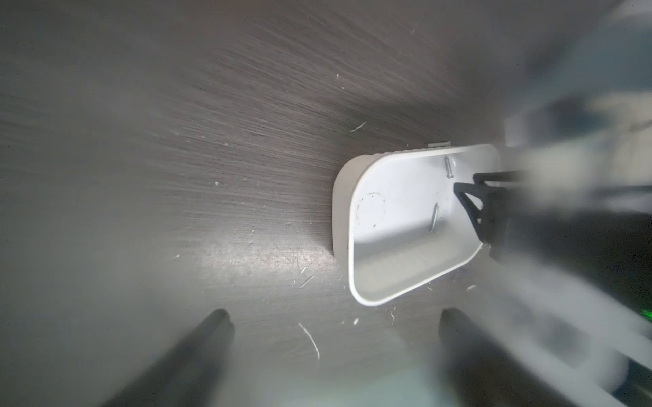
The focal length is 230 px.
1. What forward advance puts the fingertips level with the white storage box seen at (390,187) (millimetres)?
Approx. 215 millimetres.
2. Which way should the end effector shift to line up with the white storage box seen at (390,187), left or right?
I'm going with right.
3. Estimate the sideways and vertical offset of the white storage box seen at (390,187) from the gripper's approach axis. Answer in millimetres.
It's 82 millimetres right and 36 millimetres down.
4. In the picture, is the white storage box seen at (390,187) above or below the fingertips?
The white storage box seen at (390,187) appears above the fingertips in the picture.
